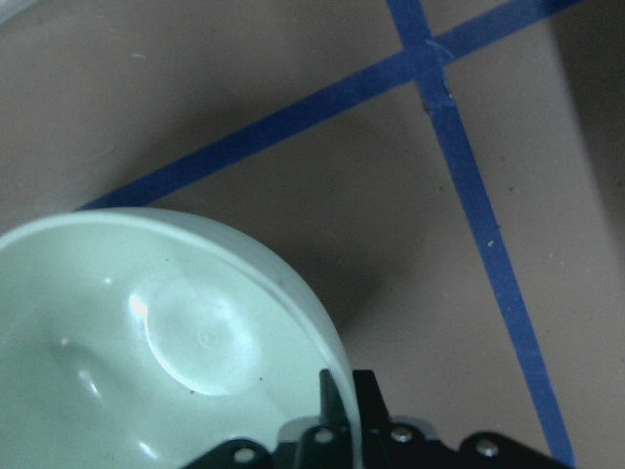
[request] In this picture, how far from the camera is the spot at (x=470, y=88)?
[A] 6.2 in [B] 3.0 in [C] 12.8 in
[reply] [A]
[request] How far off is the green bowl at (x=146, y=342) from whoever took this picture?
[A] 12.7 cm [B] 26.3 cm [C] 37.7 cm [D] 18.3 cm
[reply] [D]
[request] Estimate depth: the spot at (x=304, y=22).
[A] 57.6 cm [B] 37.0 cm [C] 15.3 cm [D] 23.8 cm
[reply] [C]
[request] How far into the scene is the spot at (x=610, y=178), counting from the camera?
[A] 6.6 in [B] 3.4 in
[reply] [A]
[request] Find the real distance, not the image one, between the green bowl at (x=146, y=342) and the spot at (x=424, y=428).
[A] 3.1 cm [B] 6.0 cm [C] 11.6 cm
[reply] [C]
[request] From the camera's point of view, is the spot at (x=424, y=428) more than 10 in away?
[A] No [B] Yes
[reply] [A]
